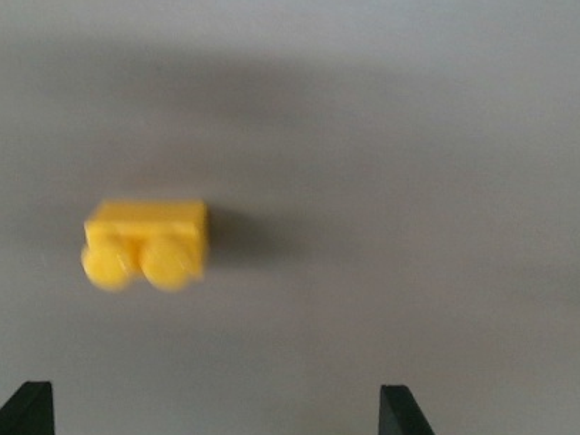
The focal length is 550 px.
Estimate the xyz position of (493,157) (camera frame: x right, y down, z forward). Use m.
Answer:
(0.119, -0.035, 0.329)

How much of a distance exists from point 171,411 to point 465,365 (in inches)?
8.11

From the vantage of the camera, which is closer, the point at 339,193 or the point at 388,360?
the point at 339,193

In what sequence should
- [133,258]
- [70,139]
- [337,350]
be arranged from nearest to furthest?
[133,258]
[70,139]
[337,350]

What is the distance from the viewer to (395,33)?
298 millimetres

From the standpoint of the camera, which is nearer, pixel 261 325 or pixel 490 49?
pixel 490 49

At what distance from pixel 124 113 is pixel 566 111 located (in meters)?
0.252

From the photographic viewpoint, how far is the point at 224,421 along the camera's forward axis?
39.9cm

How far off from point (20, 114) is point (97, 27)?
0.227ft

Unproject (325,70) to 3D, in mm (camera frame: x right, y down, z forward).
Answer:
(19, -82, 304)

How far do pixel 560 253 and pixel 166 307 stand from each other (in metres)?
0.252

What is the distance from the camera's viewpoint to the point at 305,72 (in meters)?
0.304

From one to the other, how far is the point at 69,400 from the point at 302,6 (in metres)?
0.308

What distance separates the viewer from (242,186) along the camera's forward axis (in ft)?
1.081

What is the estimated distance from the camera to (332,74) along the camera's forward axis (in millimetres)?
306

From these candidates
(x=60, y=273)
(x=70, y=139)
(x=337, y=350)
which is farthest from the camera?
(x=337, y=350)

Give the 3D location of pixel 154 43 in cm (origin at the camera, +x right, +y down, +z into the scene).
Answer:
(-7.4, -9.5, 29.4)

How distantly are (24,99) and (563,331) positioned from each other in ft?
1.210

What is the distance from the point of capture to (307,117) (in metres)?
0.315

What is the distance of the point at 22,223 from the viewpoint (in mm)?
332

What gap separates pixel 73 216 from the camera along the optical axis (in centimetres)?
33.2

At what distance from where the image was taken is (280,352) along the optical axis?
378 mm

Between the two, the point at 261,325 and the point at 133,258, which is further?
the point at 261,325
